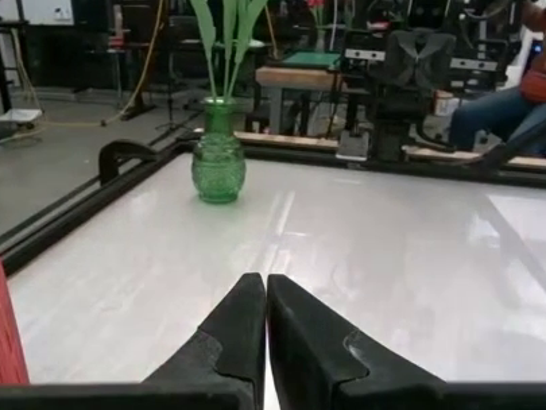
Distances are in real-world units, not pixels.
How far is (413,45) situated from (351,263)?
0.876ft

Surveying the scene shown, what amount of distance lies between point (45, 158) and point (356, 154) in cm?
335.4

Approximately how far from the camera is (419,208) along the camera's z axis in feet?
2.02

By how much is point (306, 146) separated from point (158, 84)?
14.625 feet

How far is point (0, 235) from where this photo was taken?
2203 mm

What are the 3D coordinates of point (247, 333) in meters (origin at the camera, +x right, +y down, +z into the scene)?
(-0.004, 0.021, 0.072)

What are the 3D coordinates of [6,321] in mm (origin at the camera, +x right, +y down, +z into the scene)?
(-151, 66, 228)

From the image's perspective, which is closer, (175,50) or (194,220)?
(194,220)

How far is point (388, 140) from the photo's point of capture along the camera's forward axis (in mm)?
740

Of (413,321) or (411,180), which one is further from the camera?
(411,180)

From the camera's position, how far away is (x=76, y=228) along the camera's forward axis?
0.50 meters

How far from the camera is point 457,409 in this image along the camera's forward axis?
36 millimetres

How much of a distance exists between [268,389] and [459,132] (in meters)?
2.44

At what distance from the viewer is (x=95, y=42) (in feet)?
16.18

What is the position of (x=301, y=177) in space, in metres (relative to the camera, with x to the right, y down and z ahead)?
(0.043, -0.043, 0.708)

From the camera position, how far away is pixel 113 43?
14.281 feet

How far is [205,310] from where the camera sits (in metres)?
0.38

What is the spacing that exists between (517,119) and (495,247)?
2.15 metres

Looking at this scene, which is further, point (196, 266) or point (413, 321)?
point (196, 266)

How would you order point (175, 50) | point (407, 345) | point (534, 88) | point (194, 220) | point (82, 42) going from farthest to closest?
1. point (82, 42)
2. point (175, 50)
3. point (534, 88)
4. point (194, 220)
5. point (407, 345)

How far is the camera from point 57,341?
1.070 feet

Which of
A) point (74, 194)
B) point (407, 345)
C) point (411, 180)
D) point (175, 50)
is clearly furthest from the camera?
point (175, 50)

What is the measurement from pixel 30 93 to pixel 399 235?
5493 mm
